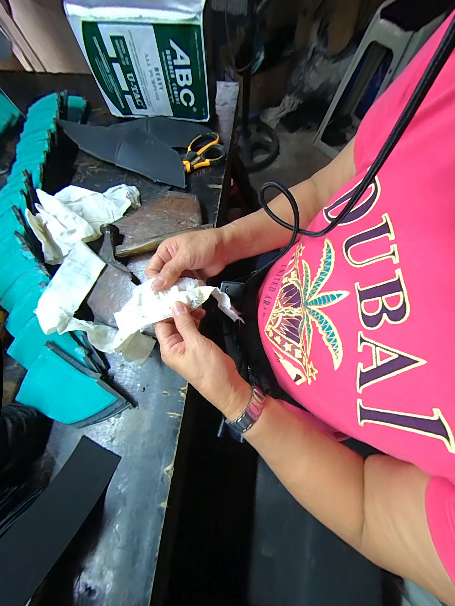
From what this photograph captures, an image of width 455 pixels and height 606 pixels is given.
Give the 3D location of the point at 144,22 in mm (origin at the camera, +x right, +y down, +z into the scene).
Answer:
(-137, -464, 333)

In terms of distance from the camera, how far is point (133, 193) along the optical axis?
0.402 m

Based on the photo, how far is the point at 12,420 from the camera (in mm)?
262

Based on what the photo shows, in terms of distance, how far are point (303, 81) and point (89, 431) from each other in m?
2.012

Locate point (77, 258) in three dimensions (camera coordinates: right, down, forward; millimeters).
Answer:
(-243, -72, 325)

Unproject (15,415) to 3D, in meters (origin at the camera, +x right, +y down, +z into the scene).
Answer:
(-0.282, 0.150, 0.267)

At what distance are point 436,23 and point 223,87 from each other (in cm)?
106.6

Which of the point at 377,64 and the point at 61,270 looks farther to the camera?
the point at 377,64

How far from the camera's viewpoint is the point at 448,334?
11.7 centimetres

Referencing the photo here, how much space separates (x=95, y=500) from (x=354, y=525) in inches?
11.63

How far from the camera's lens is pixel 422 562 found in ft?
0.487

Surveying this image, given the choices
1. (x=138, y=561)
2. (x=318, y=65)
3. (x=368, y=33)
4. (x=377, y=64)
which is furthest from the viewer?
(x=318, y=65)

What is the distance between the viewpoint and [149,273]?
0.254m

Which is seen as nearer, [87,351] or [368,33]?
[87,351]

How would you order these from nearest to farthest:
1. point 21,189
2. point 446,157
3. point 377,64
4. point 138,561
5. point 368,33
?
point 446,157 → point 138,561 → point 21,189 → point 368,33 → point 377,64

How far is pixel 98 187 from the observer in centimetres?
42.5

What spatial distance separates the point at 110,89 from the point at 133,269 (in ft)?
1.333

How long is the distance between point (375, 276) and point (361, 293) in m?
0.016

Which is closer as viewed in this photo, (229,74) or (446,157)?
(446,157)

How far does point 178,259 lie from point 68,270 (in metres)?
0.209

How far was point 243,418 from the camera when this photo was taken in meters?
0.212

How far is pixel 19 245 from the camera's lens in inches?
13.05

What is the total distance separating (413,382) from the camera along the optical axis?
127 mm
